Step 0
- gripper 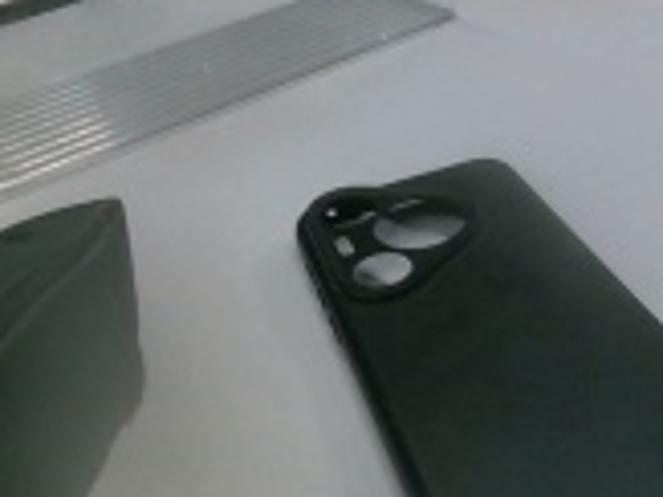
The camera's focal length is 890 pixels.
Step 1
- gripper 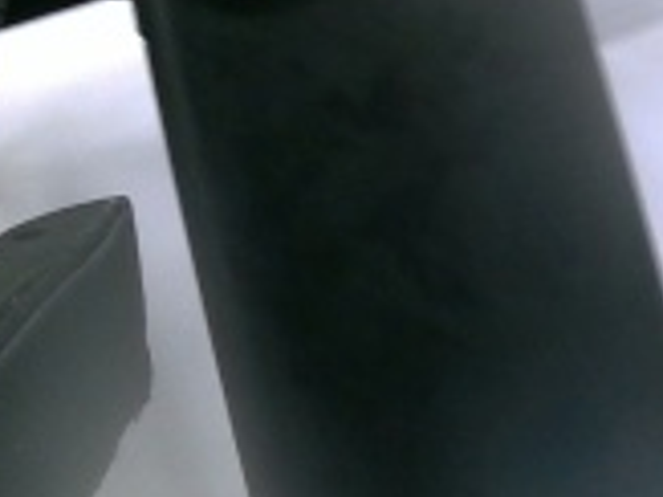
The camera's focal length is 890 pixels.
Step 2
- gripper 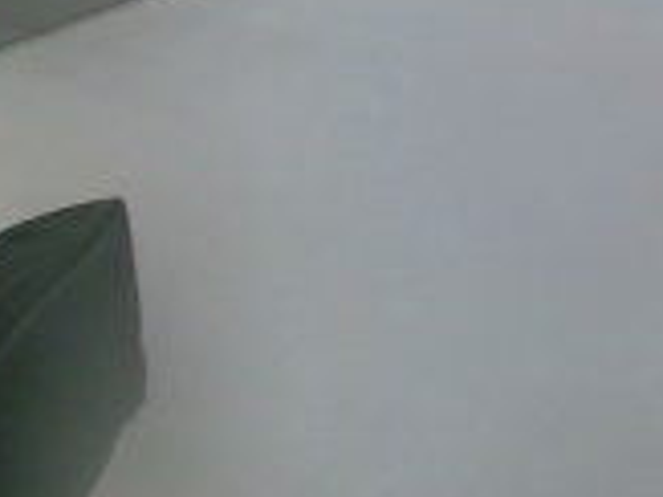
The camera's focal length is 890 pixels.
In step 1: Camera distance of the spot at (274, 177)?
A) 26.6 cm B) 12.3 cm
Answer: B)
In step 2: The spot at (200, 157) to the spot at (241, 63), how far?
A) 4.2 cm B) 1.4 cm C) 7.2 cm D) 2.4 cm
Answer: C)
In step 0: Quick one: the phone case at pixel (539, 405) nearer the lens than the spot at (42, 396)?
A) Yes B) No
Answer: B)
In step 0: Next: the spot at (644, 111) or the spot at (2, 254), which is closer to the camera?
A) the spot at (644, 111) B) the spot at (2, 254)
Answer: B)
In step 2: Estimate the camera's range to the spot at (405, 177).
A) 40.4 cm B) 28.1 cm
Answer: B)
